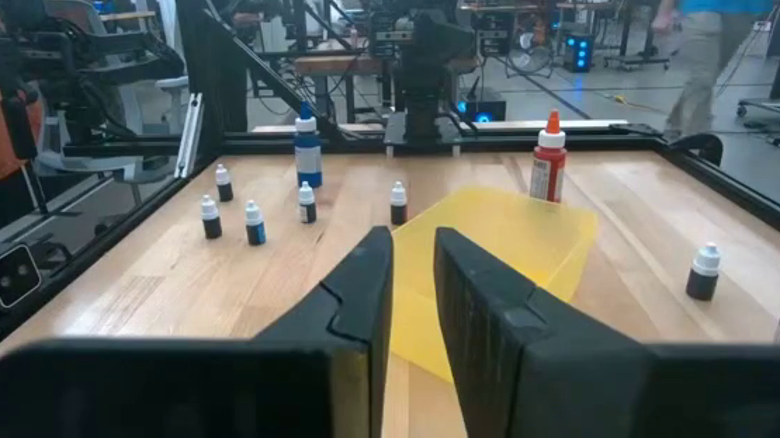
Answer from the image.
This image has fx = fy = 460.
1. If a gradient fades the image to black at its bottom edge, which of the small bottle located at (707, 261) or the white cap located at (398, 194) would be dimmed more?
the small bottle
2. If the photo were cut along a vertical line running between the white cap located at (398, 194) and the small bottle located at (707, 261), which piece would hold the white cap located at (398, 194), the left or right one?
left
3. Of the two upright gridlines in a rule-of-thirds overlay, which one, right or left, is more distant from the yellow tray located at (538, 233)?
left
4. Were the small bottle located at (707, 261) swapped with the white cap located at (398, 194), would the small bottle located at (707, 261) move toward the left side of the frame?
yes
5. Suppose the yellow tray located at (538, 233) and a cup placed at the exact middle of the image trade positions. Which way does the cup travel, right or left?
right
